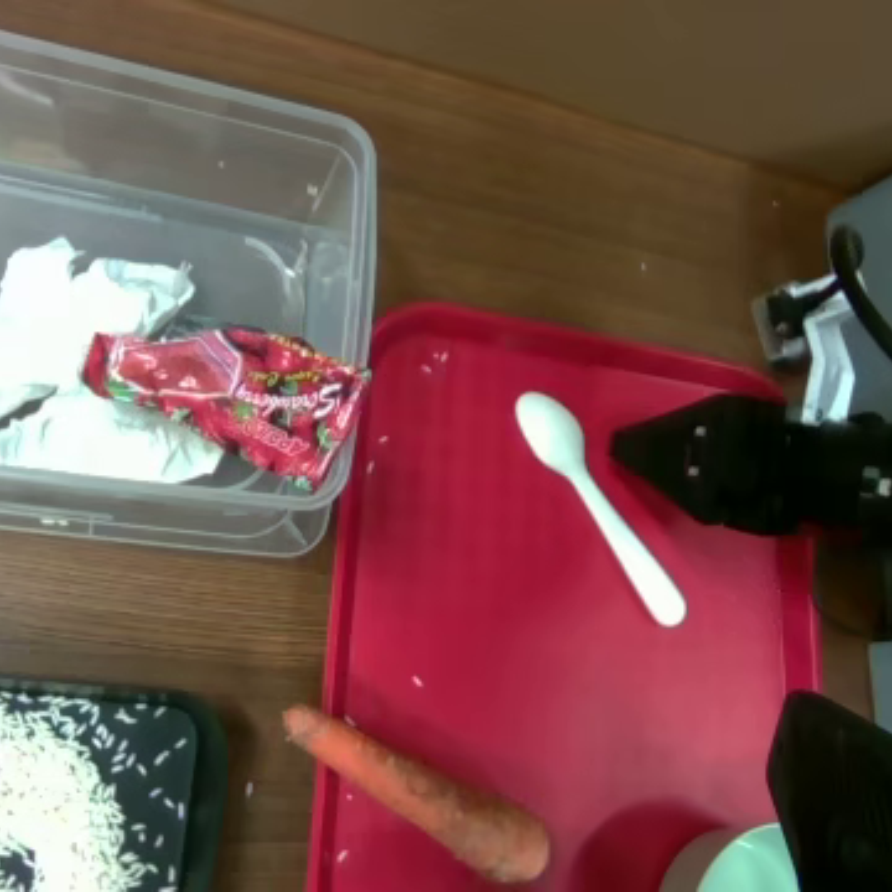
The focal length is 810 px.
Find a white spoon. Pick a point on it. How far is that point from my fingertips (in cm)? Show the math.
Where the fingertips would meet: pixel (379, 732), depth ≈ 9.5 cm
White spoon: pixel (548, 424), depth ≈ 47.4 cm
Ahead = object depth - fingertip depth = 47.4 - 9.5 = 37.9 cm
Right of the fingertips ≈ 9.6 cm
Down from the fingertips ≈ -4.7 cm
Straight-line distance = √(ahead² + right² + down²) = √(37.9² + 9.6² + (-4.7)²) = 39.4 cm
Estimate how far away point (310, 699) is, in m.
0.406
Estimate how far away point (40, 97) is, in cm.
36.2
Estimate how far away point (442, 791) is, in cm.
38.3
